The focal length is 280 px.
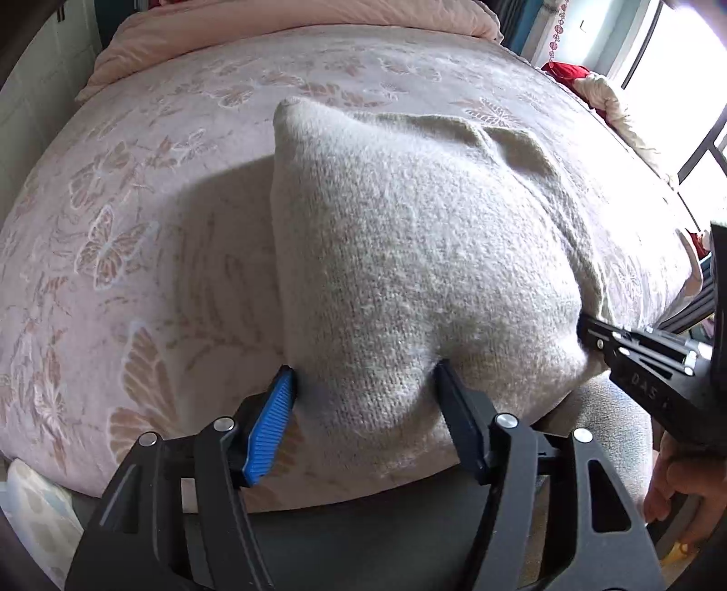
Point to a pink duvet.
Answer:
(295, 23)

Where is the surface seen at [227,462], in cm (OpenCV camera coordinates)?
(-3.6, 4.4, 5.9)

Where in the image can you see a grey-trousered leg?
(603,408)

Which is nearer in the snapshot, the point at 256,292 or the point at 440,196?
the point at 440,196

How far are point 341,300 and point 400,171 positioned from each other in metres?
0.078

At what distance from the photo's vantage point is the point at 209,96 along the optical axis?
277 mm

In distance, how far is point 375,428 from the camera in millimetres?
102

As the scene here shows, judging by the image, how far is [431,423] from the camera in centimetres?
10.9

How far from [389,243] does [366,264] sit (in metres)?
0.015

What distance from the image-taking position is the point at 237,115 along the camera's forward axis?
24.8cm

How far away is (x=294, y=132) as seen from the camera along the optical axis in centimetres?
14.5

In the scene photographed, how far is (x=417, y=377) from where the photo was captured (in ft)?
0.357

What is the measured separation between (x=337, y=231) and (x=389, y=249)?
0.078 feet

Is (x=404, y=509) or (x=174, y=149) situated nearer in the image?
(x=404, y=509)

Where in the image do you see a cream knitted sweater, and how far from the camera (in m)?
(408, 254), 0.118 m

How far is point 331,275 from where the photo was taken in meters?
0.115

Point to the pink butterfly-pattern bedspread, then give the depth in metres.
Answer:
[136,191], 0.189 metres

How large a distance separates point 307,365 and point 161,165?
25.6 centimetres

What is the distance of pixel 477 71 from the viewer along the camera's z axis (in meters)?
0.457

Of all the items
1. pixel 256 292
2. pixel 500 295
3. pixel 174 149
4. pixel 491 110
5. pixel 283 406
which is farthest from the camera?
pixel 491 110

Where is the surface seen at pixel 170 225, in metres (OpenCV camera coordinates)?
(-0.148, -0.055, 0.175)
